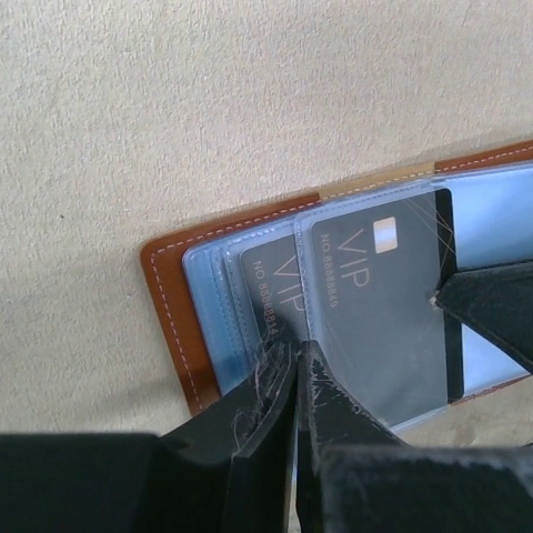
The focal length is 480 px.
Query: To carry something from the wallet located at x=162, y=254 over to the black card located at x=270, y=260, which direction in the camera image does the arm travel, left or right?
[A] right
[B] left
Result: [A]
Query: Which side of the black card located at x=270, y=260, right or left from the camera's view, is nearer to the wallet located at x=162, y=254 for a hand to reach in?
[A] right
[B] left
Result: [B]
